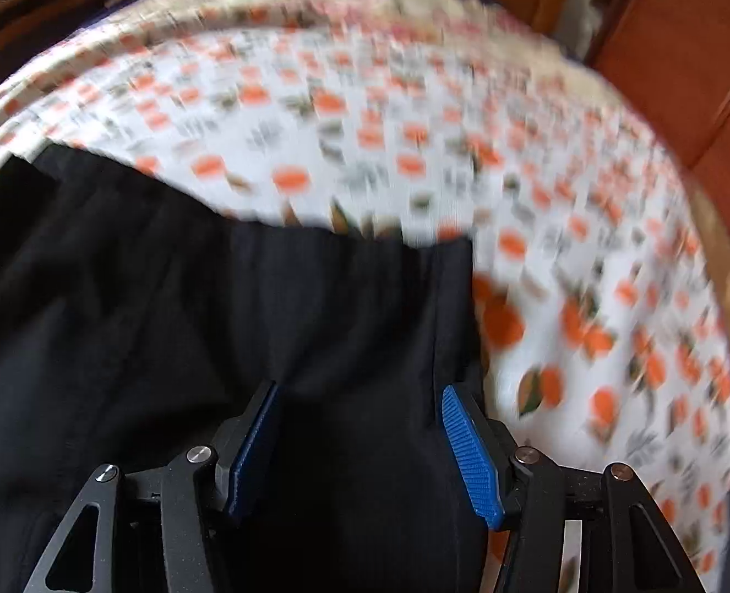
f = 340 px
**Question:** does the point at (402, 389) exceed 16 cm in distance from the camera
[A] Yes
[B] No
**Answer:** [B] No

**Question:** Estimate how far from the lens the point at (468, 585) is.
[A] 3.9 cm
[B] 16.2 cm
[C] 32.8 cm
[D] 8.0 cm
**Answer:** [D] 8.0 cm

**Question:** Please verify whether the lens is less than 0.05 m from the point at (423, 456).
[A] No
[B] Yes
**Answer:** [A] No

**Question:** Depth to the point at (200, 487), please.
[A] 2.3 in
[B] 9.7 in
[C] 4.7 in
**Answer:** [A] 2.3 in

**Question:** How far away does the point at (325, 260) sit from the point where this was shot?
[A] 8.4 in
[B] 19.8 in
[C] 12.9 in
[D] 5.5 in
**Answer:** [D] 5.5 in

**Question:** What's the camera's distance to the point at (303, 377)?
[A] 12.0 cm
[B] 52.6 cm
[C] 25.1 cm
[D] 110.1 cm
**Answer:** [A] 12.0 cm

